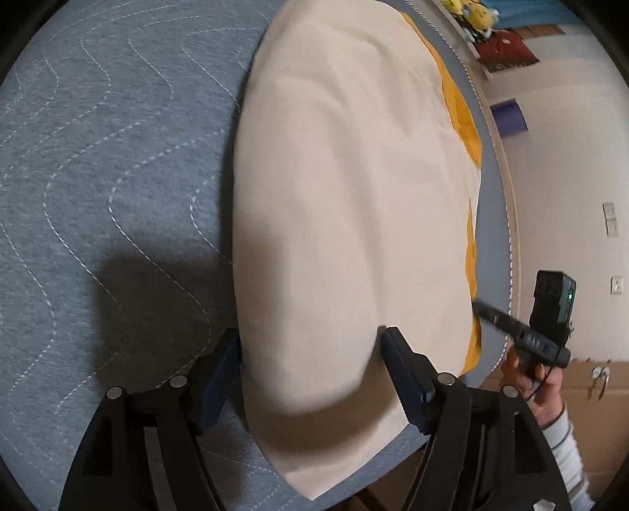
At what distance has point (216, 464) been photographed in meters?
0.130

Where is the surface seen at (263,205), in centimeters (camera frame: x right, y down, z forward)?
(-2.3, -2.9, 11.0)

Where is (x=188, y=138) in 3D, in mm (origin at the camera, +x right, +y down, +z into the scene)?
(-73, -75, 116)

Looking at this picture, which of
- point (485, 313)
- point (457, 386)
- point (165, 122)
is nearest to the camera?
point (457, 386)

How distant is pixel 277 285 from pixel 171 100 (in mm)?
133

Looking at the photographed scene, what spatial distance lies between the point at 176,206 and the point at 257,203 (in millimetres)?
49

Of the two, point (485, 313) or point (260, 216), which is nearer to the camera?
point (260, 216)

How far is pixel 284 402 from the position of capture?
0.112 metres

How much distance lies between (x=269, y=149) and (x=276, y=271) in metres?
0.061

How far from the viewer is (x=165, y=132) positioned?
107mm

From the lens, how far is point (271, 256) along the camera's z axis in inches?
4.29

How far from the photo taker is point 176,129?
0.362ft

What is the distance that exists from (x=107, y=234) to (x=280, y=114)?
0.113 metres

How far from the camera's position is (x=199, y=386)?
0.077 m

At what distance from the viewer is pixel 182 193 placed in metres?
0.117

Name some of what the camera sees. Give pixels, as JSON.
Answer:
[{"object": "grey quilted blanket", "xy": [98, 157]}]

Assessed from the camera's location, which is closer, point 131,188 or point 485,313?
point 131,188

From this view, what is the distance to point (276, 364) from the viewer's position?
0.360 ft
